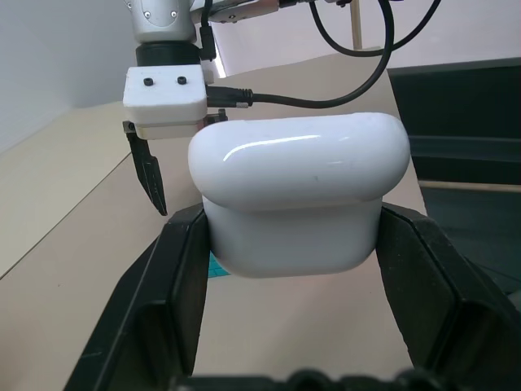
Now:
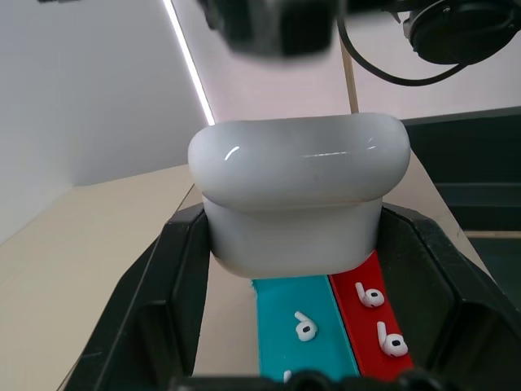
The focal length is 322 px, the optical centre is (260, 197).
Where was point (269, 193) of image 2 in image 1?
moved
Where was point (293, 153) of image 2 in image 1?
moved
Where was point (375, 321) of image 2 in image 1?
hidden
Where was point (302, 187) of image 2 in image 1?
moved
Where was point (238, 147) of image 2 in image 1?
moved
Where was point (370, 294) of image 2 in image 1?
hidden
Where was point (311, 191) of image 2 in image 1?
moved
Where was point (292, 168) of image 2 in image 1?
moved
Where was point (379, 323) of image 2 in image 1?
hidden
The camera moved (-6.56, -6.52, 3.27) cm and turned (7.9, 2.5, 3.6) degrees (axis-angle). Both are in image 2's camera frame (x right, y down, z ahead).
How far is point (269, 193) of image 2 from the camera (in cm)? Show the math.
Match in image 1: it moved, so can't triangulate
Estimated depth ≈ 7.3 cm
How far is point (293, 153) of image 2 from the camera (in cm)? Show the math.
Match in image 1: it moved, so can't triangulate
Estimated depth ≈ 7.2 cm
